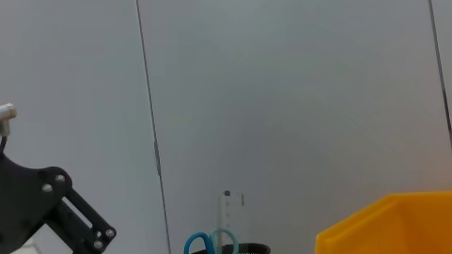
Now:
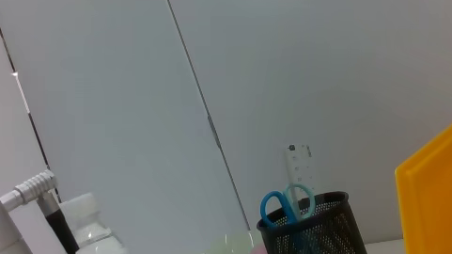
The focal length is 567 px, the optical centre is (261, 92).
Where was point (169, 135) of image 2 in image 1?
[112, 153]
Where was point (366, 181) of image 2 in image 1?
[293, 235]
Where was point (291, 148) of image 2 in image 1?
[226, 193]
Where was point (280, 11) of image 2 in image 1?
[244, 58]
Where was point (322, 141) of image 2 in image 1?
[259, 189]
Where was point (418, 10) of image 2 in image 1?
[370, 86]
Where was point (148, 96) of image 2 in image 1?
[100, 111]
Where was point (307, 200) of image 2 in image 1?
[231, 247]
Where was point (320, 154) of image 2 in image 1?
[255, 201]
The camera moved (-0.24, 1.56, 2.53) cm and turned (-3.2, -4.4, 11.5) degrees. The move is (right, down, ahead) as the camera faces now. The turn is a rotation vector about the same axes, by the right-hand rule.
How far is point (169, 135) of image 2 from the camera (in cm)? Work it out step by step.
Match in image 1: (112, 153)
Lens distortion: small
With the camera's turn undone = (112, 153) rotated by (3.2, 4.4, -11.5) degrees = (170, 144)
Parallax in y = 144 - 135 = 9 px, too small to triangulate
Estimated depth ≈ 84.0 cm
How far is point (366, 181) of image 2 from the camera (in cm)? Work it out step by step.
Match in image 1: (293, 235)
Lens distortion: small
With the camera's turn undone = (293, 235) rotated by (3.2, 4.4, -11.5) degrees = (361, 190)
Parallax in y = 190 - 181 = 9 px, too small to triangulate
Estimated depth ≈ 67.3 cm
